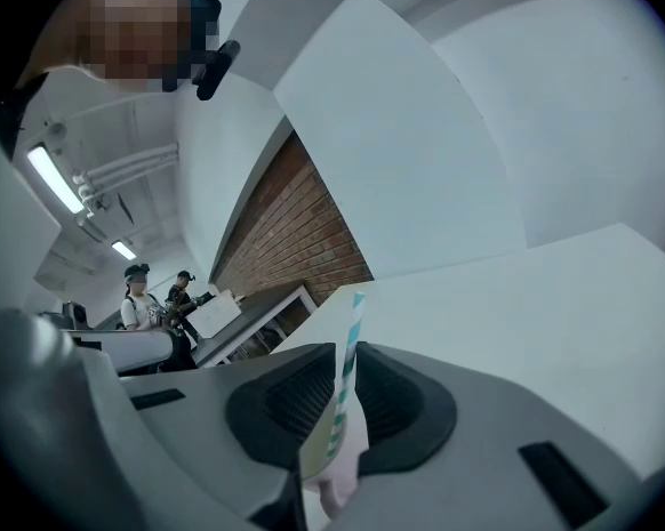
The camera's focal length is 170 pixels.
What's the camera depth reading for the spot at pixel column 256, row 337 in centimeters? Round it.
220 centimeters.

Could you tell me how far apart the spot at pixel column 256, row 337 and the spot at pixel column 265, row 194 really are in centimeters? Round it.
198 centimeters.

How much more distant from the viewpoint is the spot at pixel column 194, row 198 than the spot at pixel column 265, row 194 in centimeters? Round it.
59 centimeters.

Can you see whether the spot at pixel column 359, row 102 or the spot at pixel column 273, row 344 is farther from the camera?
The spot at pixel column 273, row 344.

